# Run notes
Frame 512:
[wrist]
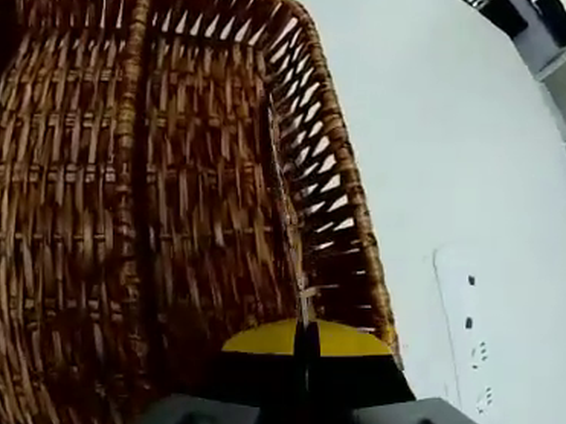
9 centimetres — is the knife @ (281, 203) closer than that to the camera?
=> Nope.
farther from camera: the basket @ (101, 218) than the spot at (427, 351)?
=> Nope.
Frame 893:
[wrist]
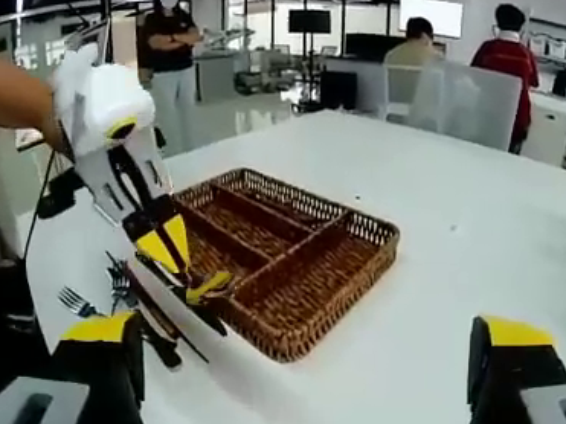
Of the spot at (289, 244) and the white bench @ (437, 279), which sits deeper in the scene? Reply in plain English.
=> Between the spot at (289, 244) and the white bench @ (437, 279), the more distant from the lens is the spot at (289, 244).
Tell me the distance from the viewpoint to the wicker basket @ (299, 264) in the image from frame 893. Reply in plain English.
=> From where the picture was taken, the wicker basket @ (299, 264) in the image from frame 893 is about 44.2 centimetres away.
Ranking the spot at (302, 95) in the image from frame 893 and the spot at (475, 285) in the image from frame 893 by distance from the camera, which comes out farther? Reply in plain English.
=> Comparing how far the spot at (302, 95) in the image from frame 893 and the spot at (475, 285) in the image from frame 893 are from the camera, the farther is the spot at (302, 95) in the image from frame 893.
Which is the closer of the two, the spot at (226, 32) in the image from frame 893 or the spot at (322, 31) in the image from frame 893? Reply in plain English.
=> Between the spot at (226, 32) in the image from frame 893 and the spot at (322, 31) in the image from frame 893, the one more in the foreground is the spot at (322, 31) in the image from frame 893.
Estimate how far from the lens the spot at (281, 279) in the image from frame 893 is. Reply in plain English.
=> The spot at (281, 279) in the image from frame 893 has a depth from the camera of 42.0 centimetres.
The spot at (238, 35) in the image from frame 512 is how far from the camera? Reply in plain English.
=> As far as I can tell, the spot at (238, 35) in the image from frame 512 is 16.6 centimetres from the camera.
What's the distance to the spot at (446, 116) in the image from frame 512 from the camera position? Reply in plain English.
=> The estimated depth of the spot at (446, 116) in the image from frame 512 from the camera is 27.3 centimetres.
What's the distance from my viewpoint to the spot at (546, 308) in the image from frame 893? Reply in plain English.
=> In camera coordinates, the spot at (546, 308) in the image from frame 893 has a depth of 33.2 centimetres.
